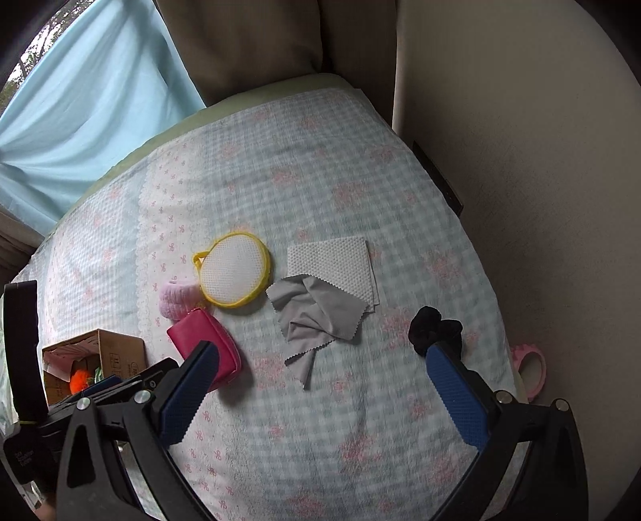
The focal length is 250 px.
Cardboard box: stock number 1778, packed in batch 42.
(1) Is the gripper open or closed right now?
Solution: The gripper is open.
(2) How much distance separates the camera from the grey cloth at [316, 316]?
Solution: 26.3 cm
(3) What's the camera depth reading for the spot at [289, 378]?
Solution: 25.2 cm
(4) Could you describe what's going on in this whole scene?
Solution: A gripper with black fingers and blue pads is held over a bed or similar surface covered with a pale checked, floral fabric. Small items are spread out on it, including two cloths, a round white mesh item with yellow trim, a pink pouch, a black scrunchie and an open cardboard box. Light blue fabric and a brown curtain hang at the back, with a plain wall on the right.
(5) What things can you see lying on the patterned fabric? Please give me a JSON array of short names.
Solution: ["open cardboard box", "fluffy pink roll", "round white mesh item with yellow trim", "dark pink pouch", "white textured cloth", "grey cloth", "black scrunchie", "pink ring-shaped item"]
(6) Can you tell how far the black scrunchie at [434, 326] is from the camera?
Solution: 22.0 cm
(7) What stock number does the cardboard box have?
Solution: Stock number 1778
